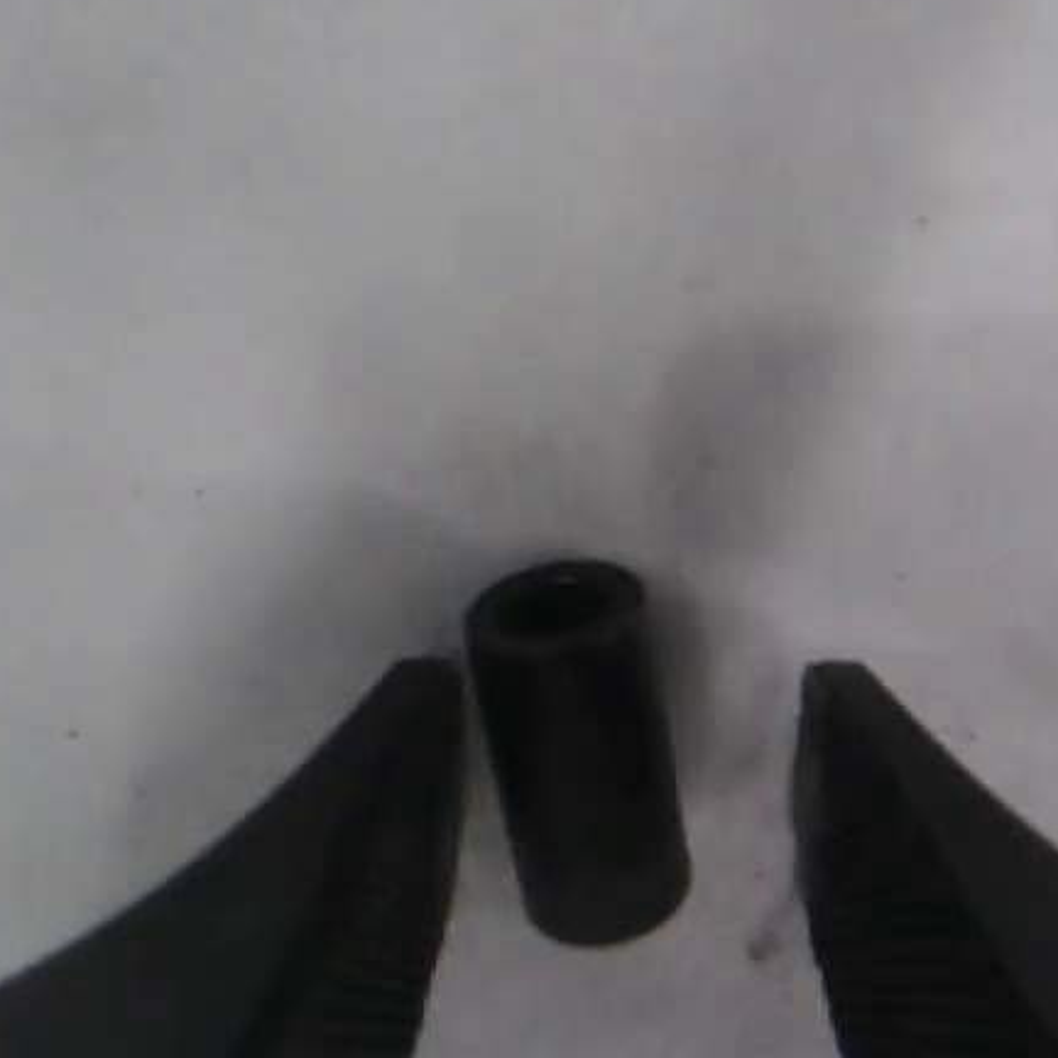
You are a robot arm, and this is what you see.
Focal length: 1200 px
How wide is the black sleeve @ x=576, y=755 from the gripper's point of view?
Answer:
18 mm.
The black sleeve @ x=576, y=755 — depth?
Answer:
111 mm.
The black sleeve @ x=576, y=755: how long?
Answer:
38 mm.
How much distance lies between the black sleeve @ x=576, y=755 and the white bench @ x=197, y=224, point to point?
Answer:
61 mm.
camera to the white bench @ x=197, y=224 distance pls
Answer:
112 mm.
